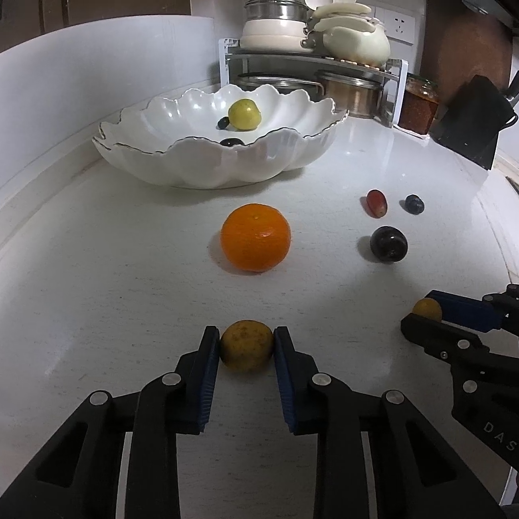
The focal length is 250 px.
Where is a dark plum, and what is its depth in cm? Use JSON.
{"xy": [388, 244], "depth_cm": 15.0}
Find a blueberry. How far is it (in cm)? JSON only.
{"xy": [414, 204], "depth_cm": 19.7}
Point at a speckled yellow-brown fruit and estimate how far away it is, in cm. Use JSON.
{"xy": [246, 351], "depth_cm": 10.4}
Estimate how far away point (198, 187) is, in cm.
20.0
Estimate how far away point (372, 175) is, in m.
0.25
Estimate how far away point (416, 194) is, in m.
0.23
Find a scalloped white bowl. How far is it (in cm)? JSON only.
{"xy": [208, 168], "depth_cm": 16.7}
